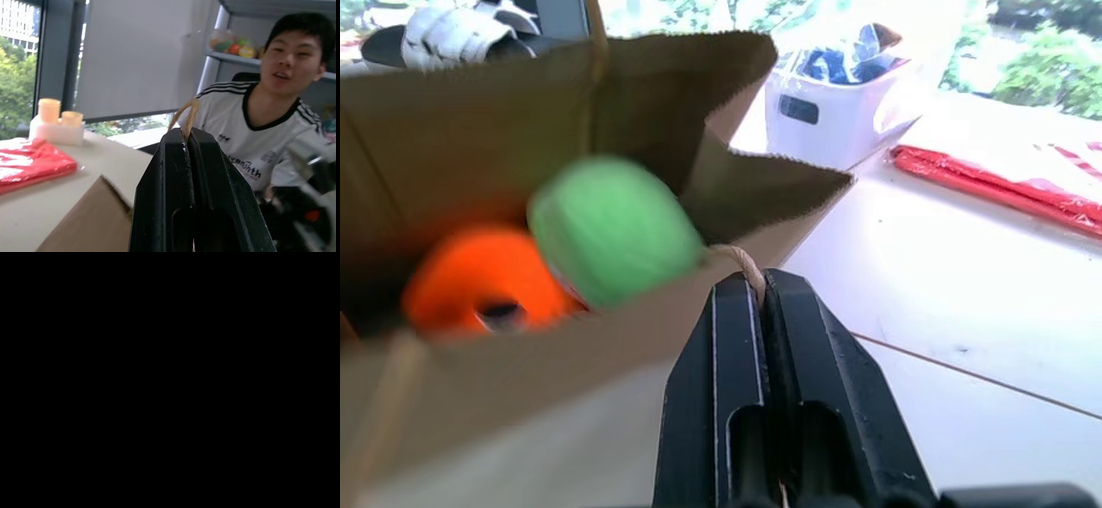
depth to pixel [272, 183] - 0.73 m
pixel [48, 181]-pixel [81, 131] closer to camera - pixel [48, 181]
the person located at [267, 121] range from camera - 0.76 m
pixel [285, 73] camera range - 0.65 m
depth of pixel [41, 56] - 1.01 m
depth to pixel [87, 13] - 0.92 m
d(pixel [48, 181], the person located at [267, 121]) - 0.65 m
sensor-to-pixel [299, 128] distance - 0.74 m
